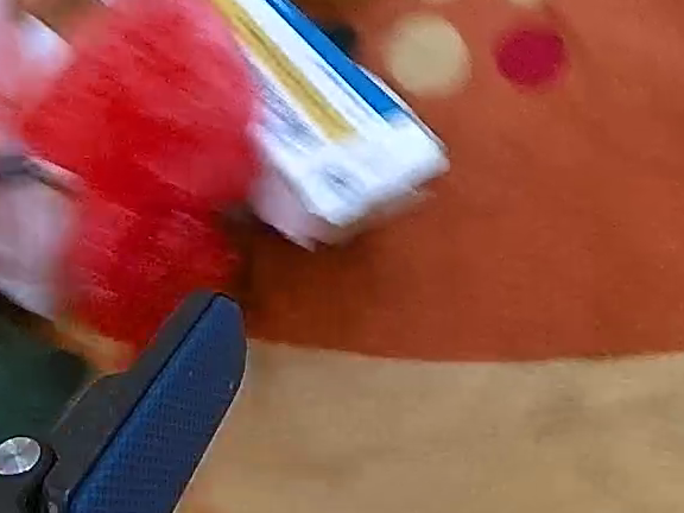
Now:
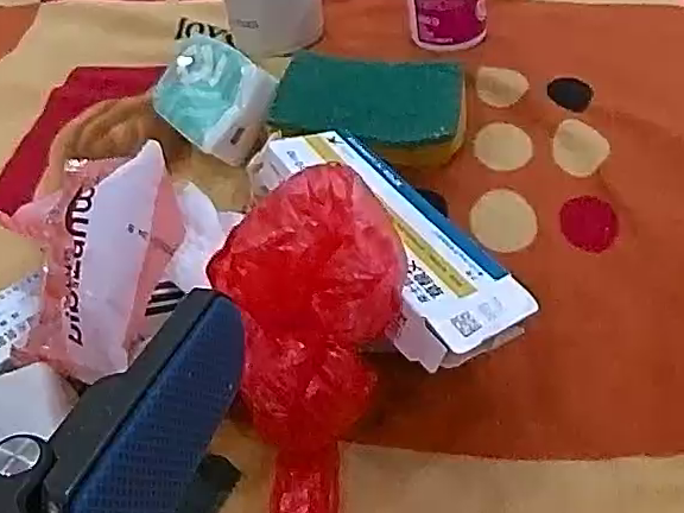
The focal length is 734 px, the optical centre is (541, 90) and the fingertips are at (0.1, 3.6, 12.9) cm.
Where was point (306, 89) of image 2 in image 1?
out of view
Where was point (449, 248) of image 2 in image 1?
[337, 87]
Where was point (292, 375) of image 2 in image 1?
[119, 249]
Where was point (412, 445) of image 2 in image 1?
[292, 341]
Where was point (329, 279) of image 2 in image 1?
[160, 124]
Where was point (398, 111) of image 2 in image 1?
out of view
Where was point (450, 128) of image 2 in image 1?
out of view
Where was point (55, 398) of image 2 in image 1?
out of view
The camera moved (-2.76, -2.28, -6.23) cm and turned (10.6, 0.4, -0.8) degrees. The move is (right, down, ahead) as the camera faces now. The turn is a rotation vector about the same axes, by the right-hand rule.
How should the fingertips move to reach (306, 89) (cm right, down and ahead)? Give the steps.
In image 1: out of view, so can't triangulate
Estimated depth ≈ 36.6 cm
Right of the camera ≈ -12.1 cm
Down from the camera ≈ -0.1 cm
From the fingertips = (right, down, depth) - fingertips = (-12.1, -0.1, 36.6) - (0.1, 3.6, 12.9) = (-12.2, -3.7, 23.7) cm
Is that point where the fingertips would close? no
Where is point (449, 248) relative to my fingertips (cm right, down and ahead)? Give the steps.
In image 1: (337, 87)
Lens distortion: small
Without the rotation = (337, 87) rotated by (-10.6, -0.4, 0.8) degrees = (327, 221)
Disparity in x = 327 - 449 = -122 px
Pixels from centre = 327 - 541 = -214 px
Depth = (focal length * move right - pixels from centre * move ahead) / disparity = (734 * (-2.76) - (-214) * (-6.23)) / (-122) = (-2025.84 - 1333.22) / (-122) = -3359.06 / (-122) = 27.5 cm
Right of the camera = (x - centre x) * depth / focal length = (449 - 541) * 27.5 / 734 = -3.4 cm
Down from the camera = (y - centre y) * depth / focal length = (248 - 90) * 27.5 / 734 = 5.9 cm
From the fingertips = (right, down, depth) - fingertips = (-3.4, 5.9, 27.5) - (0.1, 3.6, 12.9) = (-3.5, 2.3, 14.6) cm
Is that point where the fingertips would close? no
